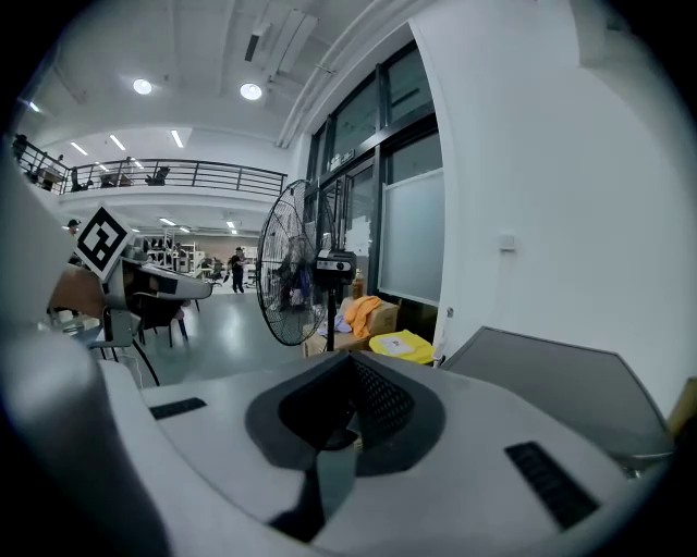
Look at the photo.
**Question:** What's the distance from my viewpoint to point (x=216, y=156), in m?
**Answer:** 3.397 m

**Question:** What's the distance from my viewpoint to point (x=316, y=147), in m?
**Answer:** 3.700 m

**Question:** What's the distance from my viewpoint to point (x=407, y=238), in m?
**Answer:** 1.575 m

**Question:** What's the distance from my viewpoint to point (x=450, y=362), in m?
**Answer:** 0.353 m

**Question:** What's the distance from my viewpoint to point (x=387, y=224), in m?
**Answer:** 1.811 m

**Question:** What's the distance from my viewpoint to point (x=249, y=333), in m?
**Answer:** 2.070 m

